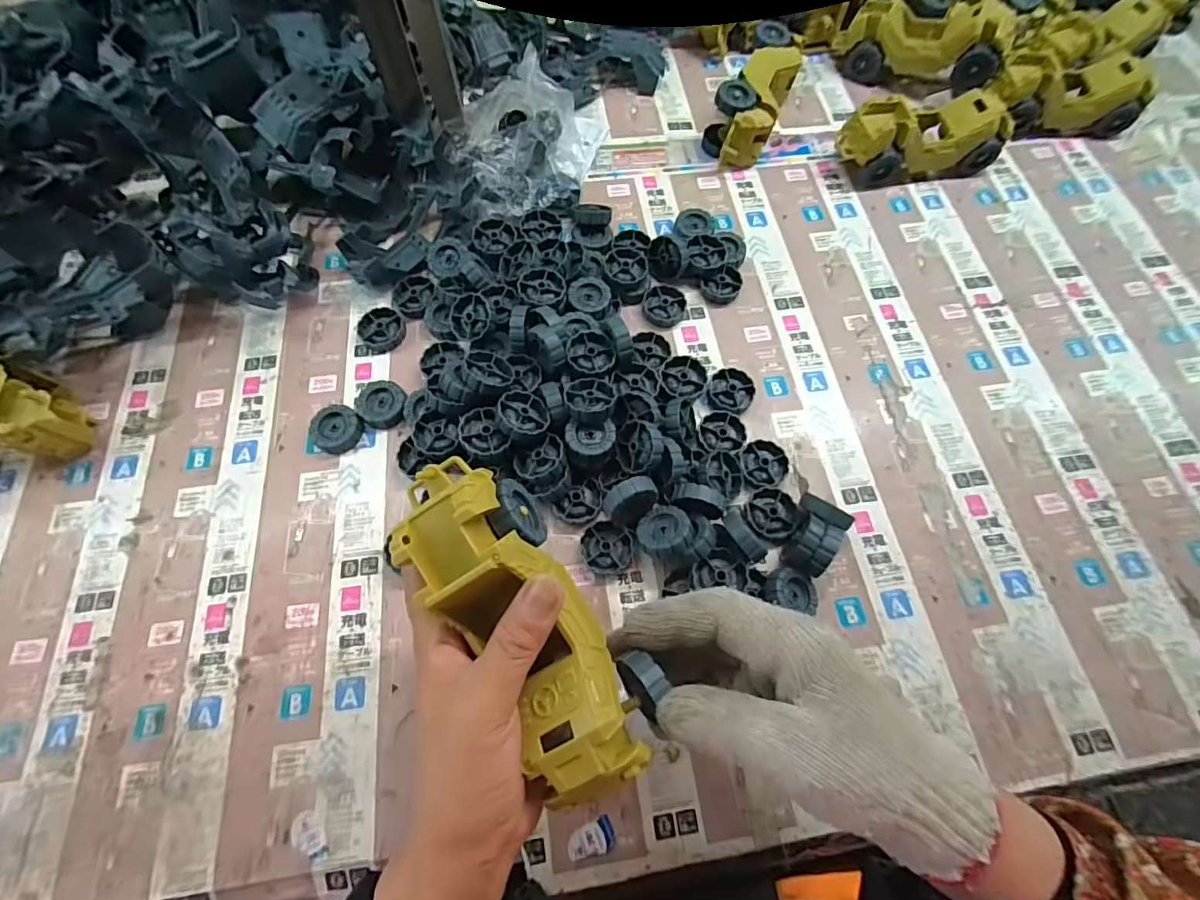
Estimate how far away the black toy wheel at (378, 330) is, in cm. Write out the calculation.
Edge pixels: (356, 330), (406, 330)
Physical size ≈ 4.4 cm
Apparent size = 406 − 356 = 50 px
Focal length ≈ 530 px
Distance from the camera = focal length × physical size / apparent size = 530 × 4.4 / 50 = 46.6 cm
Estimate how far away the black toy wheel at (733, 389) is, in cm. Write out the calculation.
Edge pixels: (705, 391), (756, 391)
Physical size ≈ 4.2 cm
Apparent size = 756 − 705 = 51 px
Distance from the camera = focal length × physical size / apparent size = 530 × 4.2 / 51 = 43.6 cm
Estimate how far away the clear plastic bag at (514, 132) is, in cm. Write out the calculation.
Edge pixels: (447, 207), (567, 89)
Physical size ≈ 16.3 cm
Apparent size = √((567 − 447)² + (207 − 89)²) = 168 px
Distance from the camera = focal length × physical size / apparent size = 530 × 16.3 / 168 = 51.4 cm
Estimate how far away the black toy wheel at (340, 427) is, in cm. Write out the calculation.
Edge pixels: (307, 430), (366, 429)
Physical size ≈ 4.7 cm
Apparent size = √((366 − 307)² + (430 − 429)²) = 59 px
Distance from the camera = focal length × physical size / apparent size = 530 × 4.7 / 59 = 42.2 cm
